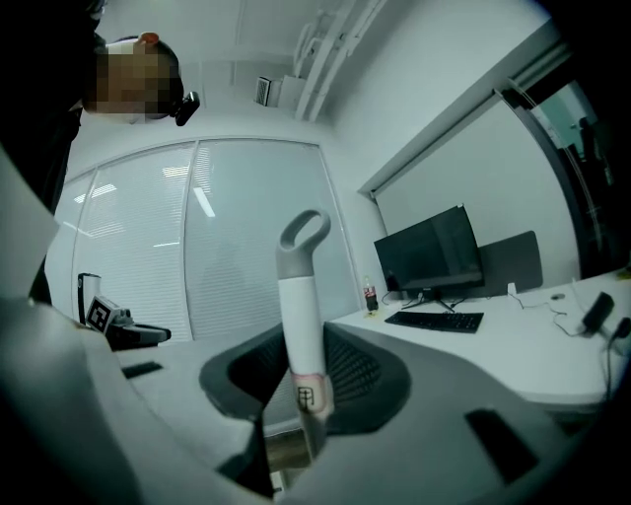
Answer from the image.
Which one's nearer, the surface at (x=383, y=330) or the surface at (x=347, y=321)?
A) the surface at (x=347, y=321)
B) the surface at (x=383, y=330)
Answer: B
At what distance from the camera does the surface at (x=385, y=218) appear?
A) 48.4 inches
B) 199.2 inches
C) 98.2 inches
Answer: A
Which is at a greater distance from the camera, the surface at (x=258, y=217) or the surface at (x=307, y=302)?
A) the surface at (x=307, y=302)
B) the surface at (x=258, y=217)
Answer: B
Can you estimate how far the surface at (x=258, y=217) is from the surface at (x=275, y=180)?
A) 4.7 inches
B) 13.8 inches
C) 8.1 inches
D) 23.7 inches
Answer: B
